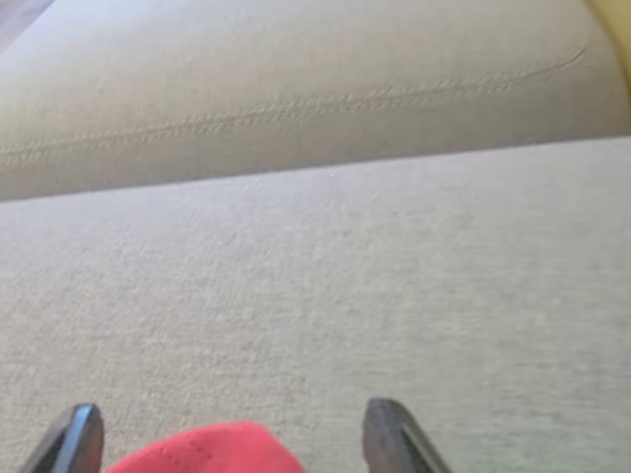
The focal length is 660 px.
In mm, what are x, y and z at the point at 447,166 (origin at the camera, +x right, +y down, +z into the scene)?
(55, -28, 303)

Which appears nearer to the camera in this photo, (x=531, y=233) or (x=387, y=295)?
(x=387, y=295)

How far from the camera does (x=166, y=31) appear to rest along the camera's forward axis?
572 mm

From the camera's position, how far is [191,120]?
49.5cm

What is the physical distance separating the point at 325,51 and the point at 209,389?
368 mm

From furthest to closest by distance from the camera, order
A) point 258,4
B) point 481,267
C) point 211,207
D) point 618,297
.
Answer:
point 258,4
point 211,207
point 481,267
point 618,297

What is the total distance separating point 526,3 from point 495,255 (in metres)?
0.372

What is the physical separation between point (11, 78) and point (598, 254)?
51.6cm

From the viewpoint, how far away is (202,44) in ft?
1.776

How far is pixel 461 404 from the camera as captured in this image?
0.173 m

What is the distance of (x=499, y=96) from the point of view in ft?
1.591

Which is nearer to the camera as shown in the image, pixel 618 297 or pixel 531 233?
pixel 618 297

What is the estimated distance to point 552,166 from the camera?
0.286 metres

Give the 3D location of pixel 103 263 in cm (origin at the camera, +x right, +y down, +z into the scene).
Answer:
(-8.6, 1.0, 26.3)

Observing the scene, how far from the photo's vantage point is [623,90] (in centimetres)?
51.1

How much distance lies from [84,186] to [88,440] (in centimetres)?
43.9

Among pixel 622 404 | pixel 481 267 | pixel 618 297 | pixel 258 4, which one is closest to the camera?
pixel 622 404

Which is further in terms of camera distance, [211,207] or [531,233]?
[211,207]

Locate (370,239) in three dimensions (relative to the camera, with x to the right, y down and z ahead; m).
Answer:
(0.020, 0.002, 0.251)

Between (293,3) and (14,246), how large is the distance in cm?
35.7

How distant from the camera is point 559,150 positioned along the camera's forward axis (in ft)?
0.986

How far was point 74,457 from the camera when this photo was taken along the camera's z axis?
88 millimetres

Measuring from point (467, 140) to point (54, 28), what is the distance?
1.386 feet
